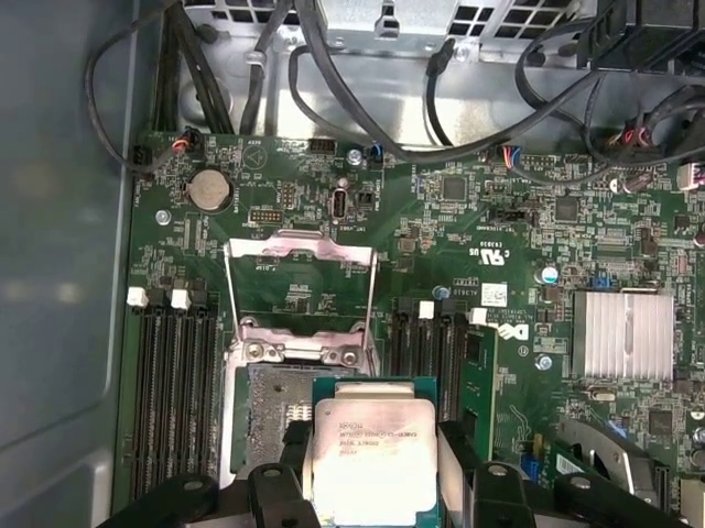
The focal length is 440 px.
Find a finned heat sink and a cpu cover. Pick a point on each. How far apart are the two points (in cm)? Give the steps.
Finned heat sink: at (622, 336), depth ≈ 20.8 cm
Cpu cover: at (303, 248), depth ≈ 21.8 cm
Gap in the image plane ≈ 16.0 cm
Depth gap = 21.8 - 20.8 = 1.0 cm
Distance = sqrt(gap in the image plane^2 + depth gap^2) = sqrt(16.0^2 + 1.0^2) = 16.0 cm
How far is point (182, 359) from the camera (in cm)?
21.4
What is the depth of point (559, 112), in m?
0.216
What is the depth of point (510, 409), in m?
0.218
